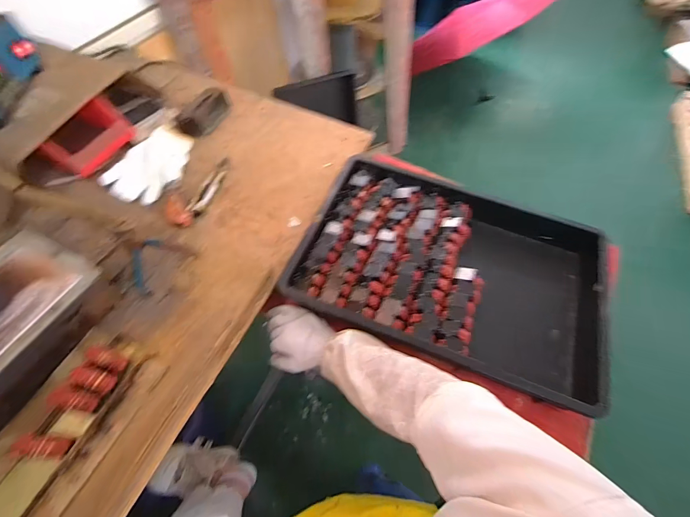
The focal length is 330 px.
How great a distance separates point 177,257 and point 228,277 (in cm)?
10.8

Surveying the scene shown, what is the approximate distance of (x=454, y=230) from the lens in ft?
2.213

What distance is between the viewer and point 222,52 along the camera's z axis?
3.782 feet

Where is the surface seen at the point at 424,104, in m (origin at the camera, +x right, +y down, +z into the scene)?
(0.501, -0.970, 2.096)

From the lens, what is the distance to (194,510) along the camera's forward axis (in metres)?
0.600

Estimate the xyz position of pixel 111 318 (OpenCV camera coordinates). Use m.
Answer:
(-0.377, 0.097, 0.538)

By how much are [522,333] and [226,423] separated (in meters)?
0.961

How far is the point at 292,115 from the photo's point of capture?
85.0cm

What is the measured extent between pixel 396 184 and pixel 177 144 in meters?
0.509

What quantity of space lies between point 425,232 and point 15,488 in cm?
72.3

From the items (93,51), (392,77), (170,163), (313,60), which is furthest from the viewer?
(392,77)

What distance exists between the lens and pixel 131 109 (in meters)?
0.799

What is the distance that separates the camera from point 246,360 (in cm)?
116.7

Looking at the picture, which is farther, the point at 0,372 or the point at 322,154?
the point at 322,154

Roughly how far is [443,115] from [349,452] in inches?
77.58

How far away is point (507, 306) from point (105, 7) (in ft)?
4.202

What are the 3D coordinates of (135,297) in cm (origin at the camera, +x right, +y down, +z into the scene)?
(-35.5, 6.6, 56.4)

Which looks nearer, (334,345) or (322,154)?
(334,345)

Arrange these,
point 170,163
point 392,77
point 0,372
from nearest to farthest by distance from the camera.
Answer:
point 0,372
point 170,163
point 392,77

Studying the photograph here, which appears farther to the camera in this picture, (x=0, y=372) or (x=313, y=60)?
(x=313, y=60)

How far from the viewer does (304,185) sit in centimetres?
74.7

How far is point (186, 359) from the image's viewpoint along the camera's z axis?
0.515m

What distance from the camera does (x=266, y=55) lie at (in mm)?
1208
